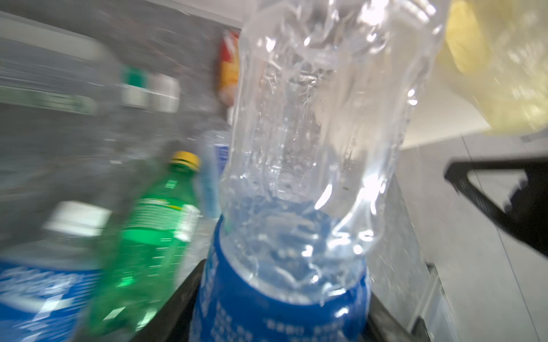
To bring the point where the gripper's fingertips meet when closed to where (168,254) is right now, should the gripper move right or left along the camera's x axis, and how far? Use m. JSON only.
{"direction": "left", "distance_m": 0.094}

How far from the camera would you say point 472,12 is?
0.211 m

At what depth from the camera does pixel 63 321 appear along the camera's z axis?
0.131m

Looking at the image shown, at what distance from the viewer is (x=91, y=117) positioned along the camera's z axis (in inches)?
8.25

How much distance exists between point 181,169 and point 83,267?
110 mm

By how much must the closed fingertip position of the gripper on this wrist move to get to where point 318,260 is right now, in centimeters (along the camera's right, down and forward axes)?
(1.4, -2.4, -3.8)

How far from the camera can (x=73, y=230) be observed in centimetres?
15.1

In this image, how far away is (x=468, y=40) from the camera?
0.728 feet

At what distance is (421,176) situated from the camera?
25.29 inches

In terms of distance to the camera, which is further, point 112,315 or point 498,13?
point 498,13

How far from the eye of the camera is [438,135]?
0.335 m

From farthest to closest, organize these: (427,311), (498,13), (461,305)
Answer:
(461,305) → (427,311) → (498,13)

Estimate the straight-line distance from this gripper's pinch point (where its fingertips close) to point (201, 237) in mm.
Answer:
182

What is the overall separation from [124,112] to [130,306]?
19.2 cm

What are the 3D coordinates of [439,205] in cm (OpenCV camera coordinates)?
(53.3, 13.1, 61.7)

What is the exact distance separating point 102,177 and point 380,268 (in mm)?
553

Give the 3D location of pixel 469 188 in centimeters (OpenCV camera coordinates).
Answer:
(15.2, 1.9, 14.9)

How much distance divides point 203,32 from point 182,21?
0.032 meters

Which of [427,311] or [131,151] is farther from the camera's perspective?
[427,311]

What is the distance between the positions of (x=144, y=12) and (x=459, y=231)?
36.01 inches

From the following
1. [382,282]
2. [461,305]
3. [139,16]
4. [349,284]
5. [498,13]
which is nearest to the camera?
[349,284]

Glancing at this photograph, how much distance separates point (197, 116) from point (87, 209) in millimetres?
162

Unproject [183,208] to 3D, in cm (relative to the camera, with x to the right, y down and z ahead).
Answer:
(-9.1, 4.4, 19.1)

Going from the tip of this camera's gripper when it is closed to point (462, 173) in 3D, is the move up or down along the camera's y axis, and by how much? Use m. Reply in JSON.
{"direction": "up", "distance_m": 0.042}

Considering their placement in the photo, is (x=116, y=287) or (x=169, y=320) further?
(x=116, y=287)

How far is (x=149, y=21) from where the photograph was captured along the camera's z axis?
0.897 ft

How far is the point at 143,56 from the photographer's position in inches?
10.11
